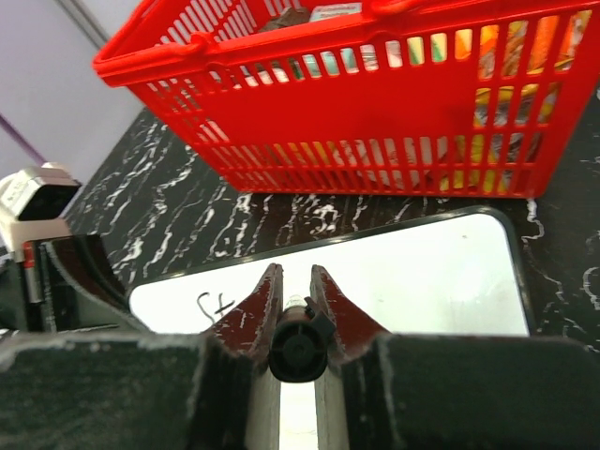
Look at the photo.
pixel (464,202) or the black marker in front = black marker
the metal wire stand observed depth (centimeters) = Metal wire stand not visible
pixel (138,213) range from camera (centimeters) = 60.6
pixel (305,76) distance from viewpoint (centimeters) = 30.1
